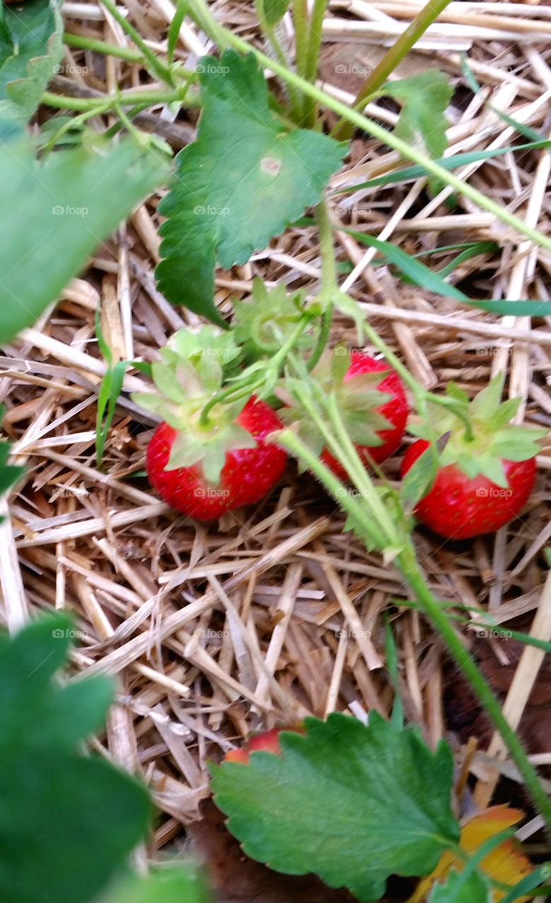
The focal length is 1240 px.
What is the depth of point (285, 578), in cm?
30.6
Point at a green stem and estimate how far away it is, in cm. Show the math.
Position in the image: (119, 99)
Edges: (41, 101), (196, 99)
Apparent size = √((196 - 41)² + (101 - 99)²) = 155 px
Real size ≈ 3.8 cm
Distance from the camera = focal length · real size / apparent size = 1240 · 3.8 / 155 = 30.4 cm
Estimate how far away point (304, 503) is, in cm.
30.6
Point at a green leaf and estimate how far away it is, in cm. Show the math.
Position in the image: (235, 183)
Edges: (189, 305), (263, 75)
Apparent size = √((263 - 189)² + (305 - 75)²) = 242 px
Real size ≈ 5.5 cm
Distance from the camera = focal length · real size / apparent size = 1240 · 5.5 / 242 = 28.2 cm
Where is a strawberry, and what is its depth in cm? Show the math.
Position in the image: (211, 442)
Edges: (180, 331), (227, 509)
Apparent size = √((227 - 180)² + (509 - 331)²) = 184 px
Real size ≈ 4.3 cm
Distance from the camera = focal length · real size / apparent size = 1240 · 4.3 / 184 = 29.0 cm
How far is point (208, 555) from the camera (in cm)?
30.4
